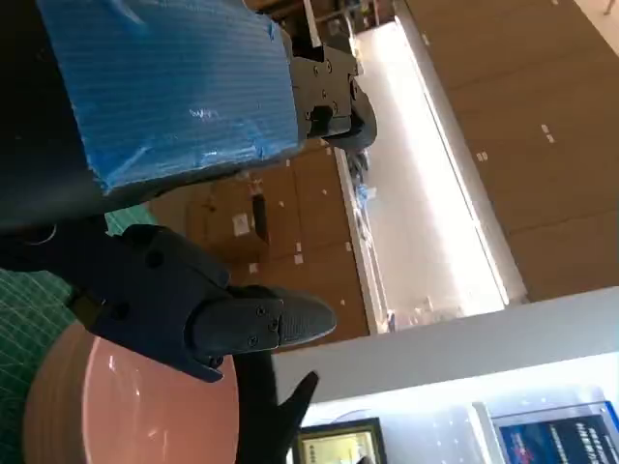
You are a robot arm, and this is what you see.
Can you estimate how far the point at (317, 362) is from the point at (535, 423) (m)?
approximately 0.552 metres
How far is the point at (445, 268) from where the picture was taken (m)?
approximately 1.902 metres
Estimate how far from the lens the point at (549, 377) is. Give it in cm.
approximately 91.4 centimetres
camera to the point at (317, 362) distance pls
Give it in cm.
approximately 99.3 centimetres
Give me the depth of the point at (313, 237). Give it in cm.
approximately 198.7 centimetres
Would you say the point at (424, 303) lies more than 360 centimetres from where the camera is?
nope
